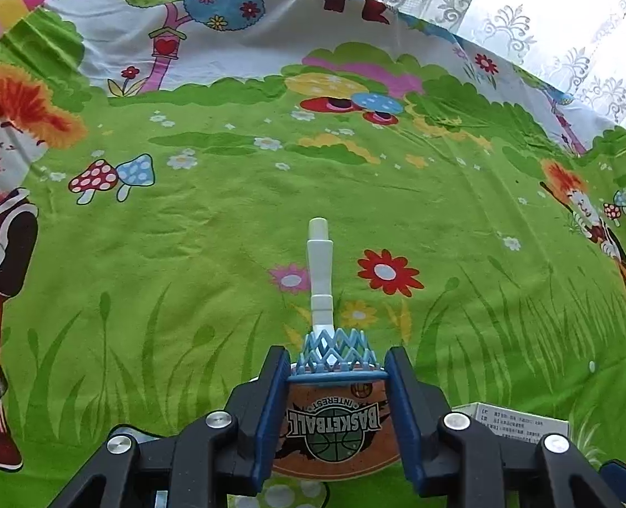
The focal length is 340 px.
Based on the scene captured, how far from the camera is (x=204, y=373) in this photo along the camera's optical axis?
0.145m

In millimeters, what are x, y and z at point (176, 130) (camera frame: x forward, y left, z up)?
(233, 104, 93)

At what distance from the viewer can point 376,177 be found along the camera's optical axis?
25.1 cm

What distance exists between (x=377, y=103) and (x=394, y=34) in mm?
158

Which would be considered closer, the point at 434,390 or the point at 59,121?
the point at 434,390

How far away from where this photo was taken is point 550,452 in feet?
0.184

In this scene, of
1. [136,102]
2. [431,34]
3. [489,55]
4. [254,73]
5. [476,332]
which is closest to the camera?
[476,332]

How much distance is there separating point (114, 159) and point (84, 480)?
210 millimetres

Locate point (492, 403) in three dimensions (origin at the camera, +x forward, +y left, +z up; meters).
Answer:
(0.165, -0.103, -0.087)

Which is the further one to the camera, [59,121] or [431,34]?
[431,34]

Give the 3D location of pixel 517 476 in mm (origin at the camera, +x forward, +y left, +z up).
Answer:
(57, -48, -52)

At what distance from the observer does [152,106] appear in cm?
24.6

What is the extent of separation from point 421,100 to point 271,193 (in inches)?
9.59

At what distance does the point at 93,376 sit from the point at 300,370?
10.5 cm

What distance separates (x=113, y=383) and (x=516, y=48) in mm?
705

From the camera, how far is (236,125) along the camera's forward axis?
0.250 metres

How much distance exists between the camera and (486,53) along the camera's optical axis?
0.430 m

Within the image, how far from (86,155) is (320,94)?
216mm

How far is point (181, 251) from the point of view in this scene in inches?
7.01

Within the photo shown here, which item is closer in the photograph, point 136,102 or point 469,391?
point 469,391

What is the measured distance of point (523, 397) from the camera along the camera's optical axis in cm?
17.2

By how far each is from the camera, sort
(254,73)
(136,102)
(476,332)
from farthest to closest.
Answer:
(254,73) > (136,102) > (476,332)

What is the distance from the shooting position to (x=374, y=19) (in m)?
0.370
